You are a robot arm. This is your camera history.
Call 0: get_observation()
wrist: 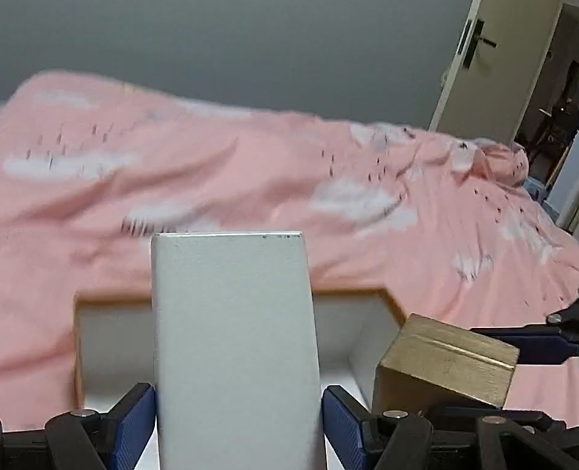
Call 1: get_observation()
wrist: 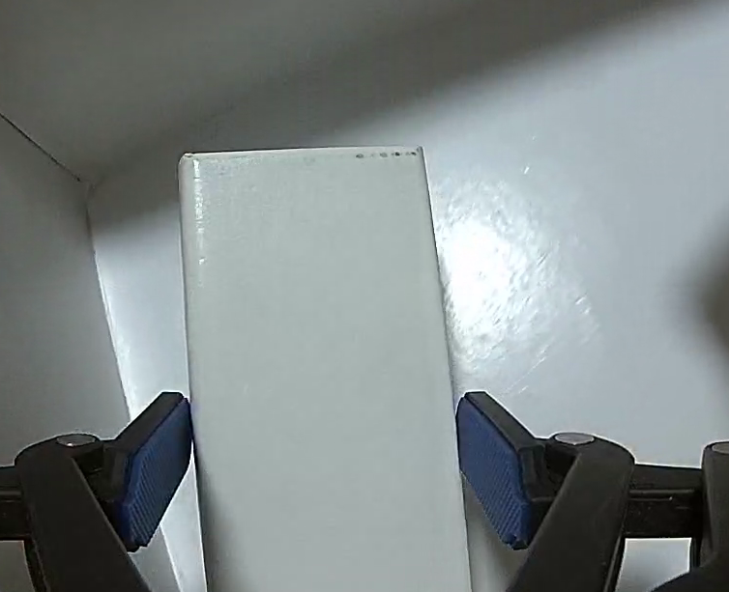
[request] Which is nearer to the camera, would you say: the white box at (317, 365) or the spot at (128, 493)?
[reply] The spot at (128, 493).
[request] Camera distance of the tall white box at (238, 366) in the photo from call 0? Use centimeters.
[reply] Approx. 13.6cm.
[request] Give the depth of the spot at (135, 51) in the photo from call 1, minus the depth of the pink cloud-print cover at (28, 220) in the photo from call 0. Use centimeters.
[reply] -29.8cm.
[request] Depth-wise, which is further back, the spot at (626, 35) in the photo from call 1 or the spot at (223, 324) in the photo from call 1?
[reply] The spot at (626, 35) in the photo from call 1.
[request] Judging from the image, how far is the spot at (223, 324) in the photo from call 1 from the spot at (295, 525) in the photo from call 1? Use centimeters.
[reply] Approx. 4.5cm.
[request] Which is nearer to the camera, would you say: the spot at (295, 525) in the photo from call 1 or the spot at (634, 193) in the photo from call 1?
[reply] The spot at (295, 525) in the photo from call 1.
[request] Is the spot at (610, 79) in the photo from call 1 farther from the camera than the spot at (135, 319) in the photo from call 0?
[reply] No.
